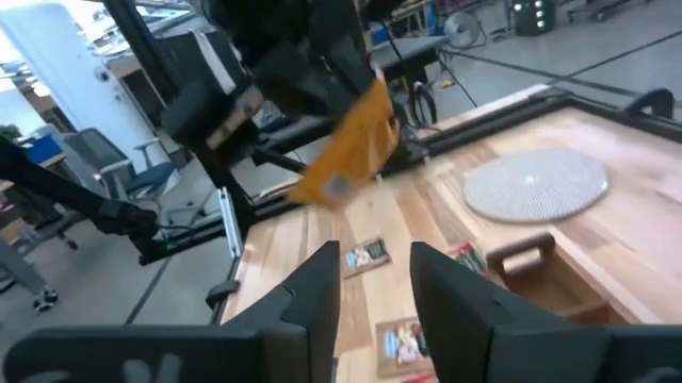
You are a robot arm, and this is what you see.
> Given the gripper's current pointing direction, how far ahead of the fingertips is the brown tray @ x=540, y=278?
21.4 cm in the pointing direction.
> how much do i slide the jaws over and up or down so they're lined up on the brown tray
Roughly 19.9 cm right and 15.6 cm down.
